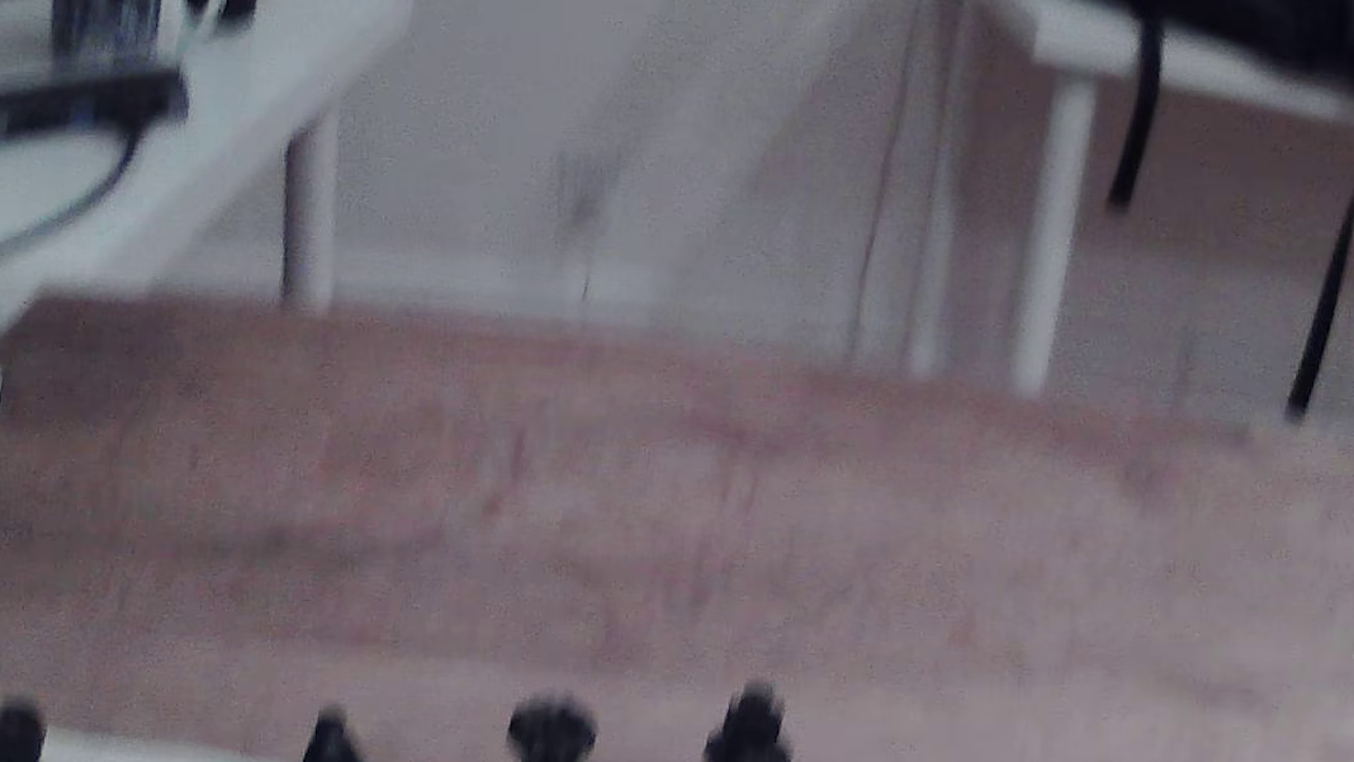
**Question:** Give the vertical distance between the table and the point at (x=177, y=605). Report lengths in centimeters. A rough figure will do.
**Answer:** Its height is 0 centimeters.

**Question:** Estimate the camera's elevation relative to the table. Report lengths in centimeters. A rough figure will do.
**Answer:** The camera is at 23 centimeters.

